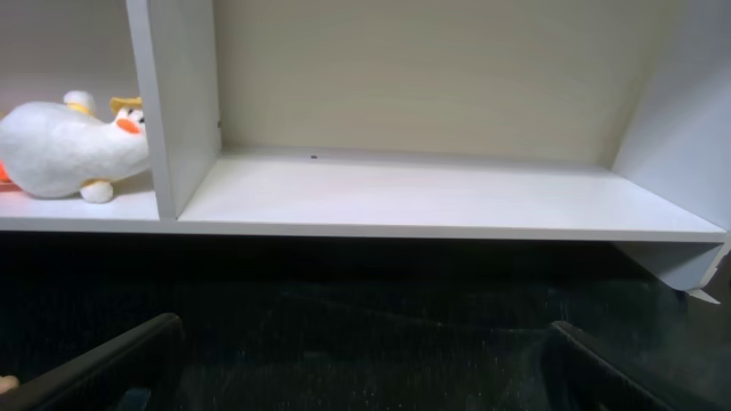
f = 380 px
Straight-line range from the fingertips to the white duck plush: 11.9 inches.
